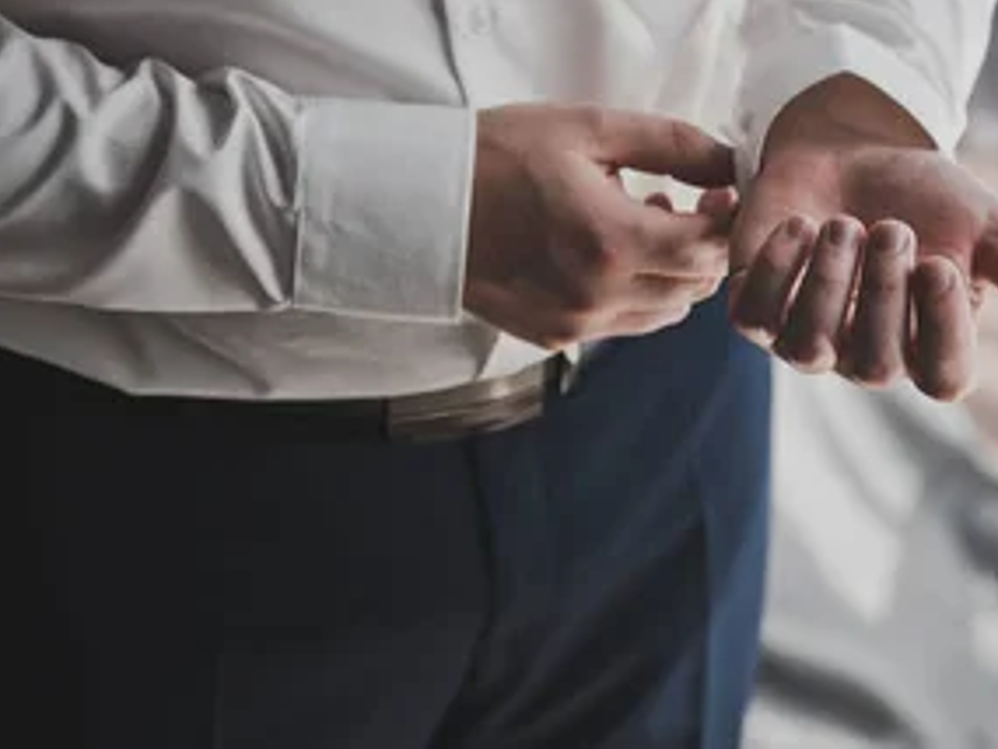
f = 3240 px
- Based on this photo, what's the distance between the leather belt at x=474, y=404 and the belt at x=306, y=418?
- Around 7.4 centimetres, point to point.
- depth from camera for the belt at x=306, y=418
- 142.6 centimetres or so.
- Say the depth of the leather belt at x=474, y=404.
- Looks like 143.5 centimetres.
